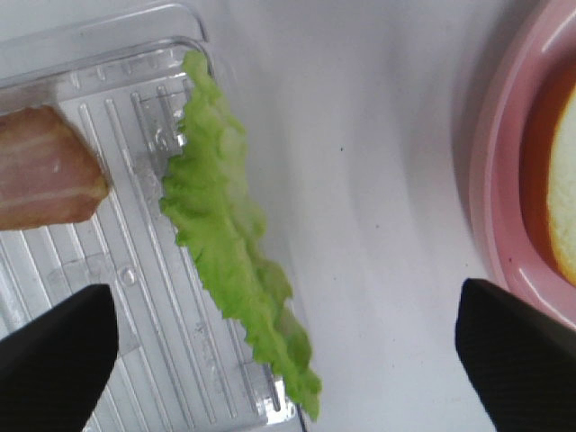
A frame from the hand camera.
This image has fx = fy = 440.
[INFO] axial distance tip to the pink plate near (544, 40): 9.2 centimeters.
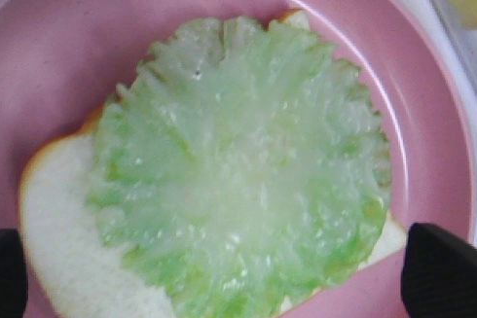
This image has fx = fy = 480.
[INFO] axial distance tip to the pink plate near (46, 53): 7.5 centimeters.
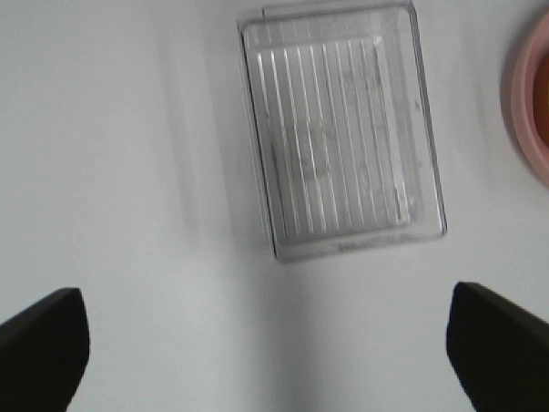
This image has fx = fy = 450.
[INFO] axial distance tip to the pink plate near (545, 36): 29.4 centimeters.
